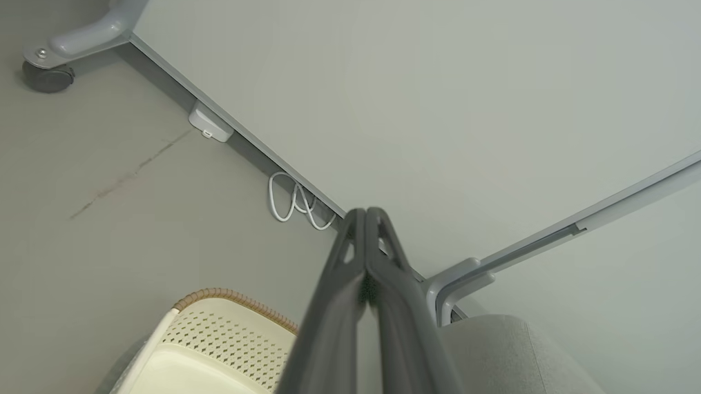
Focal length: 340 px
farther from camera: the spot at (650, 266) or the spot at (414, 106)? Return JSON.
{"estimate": "spot at (650, 266)"}
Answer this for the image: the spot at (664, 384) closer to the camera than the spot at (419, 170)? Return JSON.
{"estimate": false}
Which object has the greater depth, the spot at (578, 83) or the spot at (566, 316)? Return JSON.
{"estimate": "spot at (566, 316)"}
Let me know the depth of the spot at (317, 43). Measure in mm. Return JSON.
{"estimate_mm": 628}
